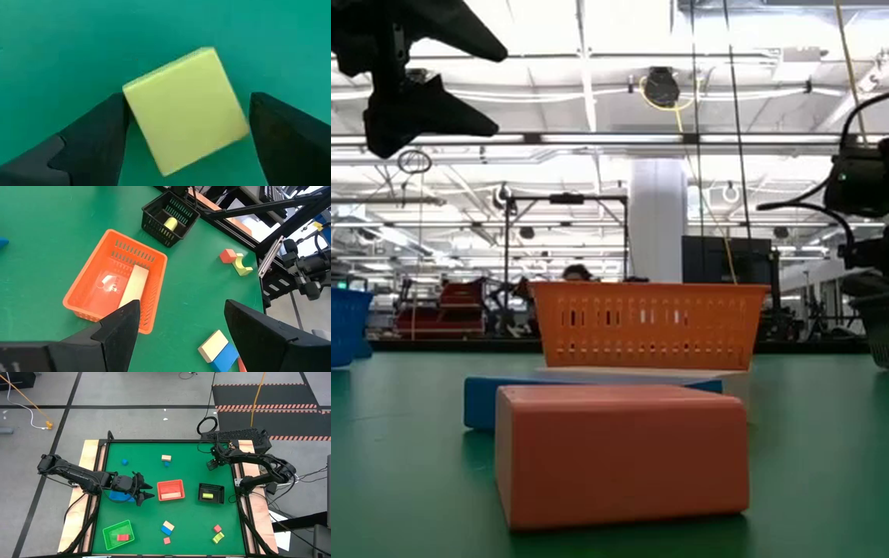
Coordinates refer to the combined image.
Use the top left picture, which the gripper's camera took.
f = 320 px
measured fingertip distance to the yellow block at (186,110) (mm):
14
